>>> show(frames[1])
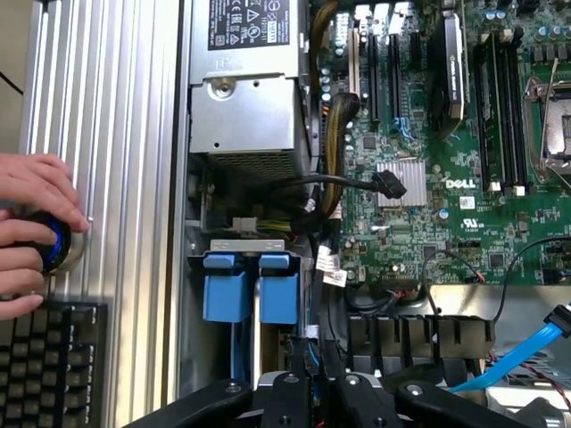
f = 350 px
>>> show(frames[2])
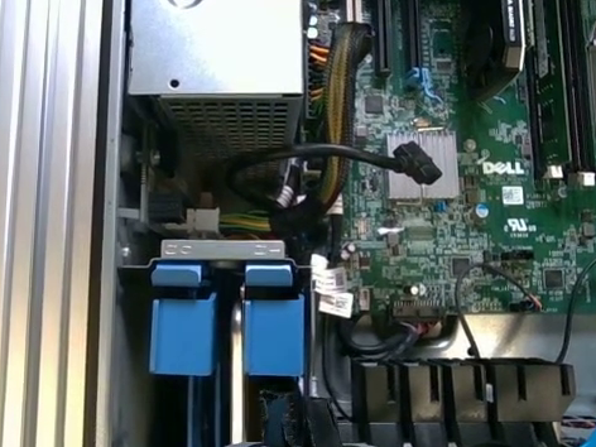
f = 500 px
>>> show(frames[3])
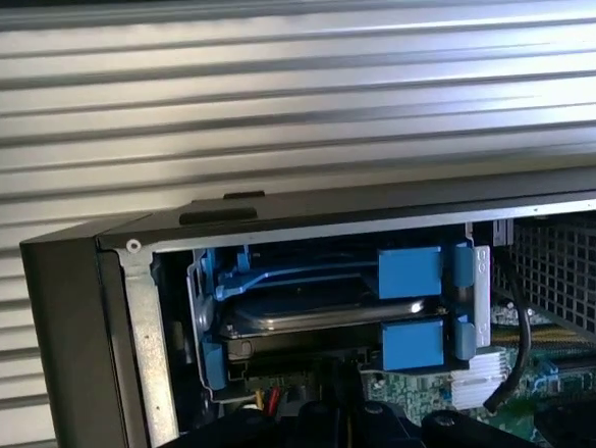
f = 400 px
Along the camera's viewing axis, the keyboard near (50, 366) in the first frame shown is 342 mm out.
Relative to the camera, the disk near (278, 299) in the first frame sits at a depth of 202 mm.
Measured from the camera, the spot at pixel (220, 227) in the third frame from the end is 233 mm away.
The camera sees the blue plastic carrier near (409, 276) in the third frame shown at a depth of 164 mm.
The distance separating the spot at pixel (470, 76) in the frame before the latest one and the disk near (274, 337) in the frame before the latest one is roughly 222 mm.
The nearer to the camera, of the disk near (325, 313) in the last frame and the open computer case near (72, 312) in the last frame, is the open computer case.
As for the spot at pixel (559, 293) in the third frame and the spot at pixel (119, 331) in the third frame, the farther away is the spot at pixel (559, 293) in the third frame.
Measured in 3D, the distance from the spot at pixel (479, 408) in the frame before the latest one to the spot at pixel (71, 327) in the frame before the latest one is 253 mm.
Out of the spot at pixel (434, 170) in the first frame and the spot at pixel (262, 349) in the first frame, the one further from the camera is the spot at pixel (434, 170) in the first frame.
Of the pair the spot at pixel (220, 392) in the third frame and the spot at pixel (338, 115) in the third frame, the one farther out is the spot at pixel (338, 115) in the third frame.
